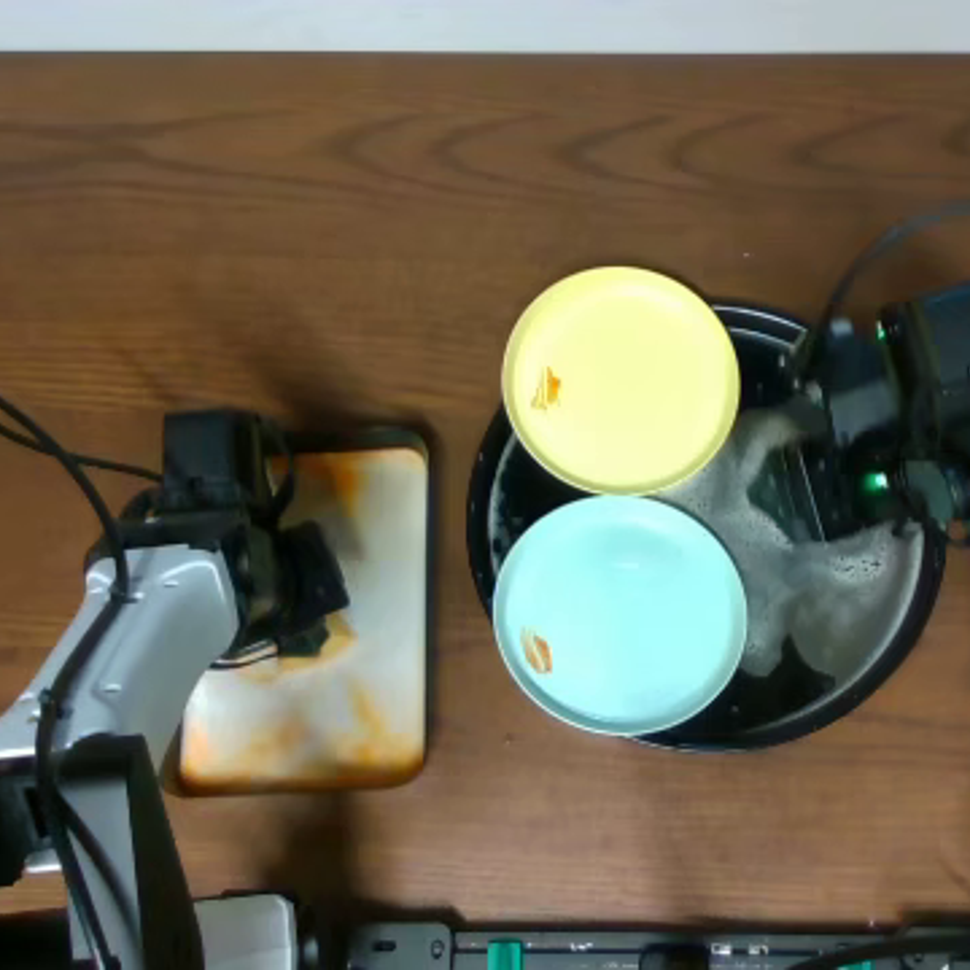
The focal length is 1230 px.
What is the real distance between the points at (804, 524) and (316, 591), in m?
0.324
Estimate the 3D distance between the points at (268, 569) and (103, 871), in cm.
27.1
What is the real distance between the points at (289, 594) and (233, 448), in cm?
11.0
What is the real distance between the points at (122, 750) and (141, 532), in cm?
22.2
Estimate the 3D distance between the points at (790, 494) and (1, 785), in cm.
47.0
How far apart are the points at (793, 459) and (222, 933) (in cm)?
41.2
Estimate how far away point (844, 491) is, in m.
0.752
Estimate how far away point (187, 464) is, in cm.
70.8
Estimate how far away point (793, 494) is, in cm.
76.1
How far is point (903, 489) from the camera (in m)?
0.716
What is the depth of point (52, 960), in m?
0.440
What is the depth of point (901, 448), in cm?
70.6
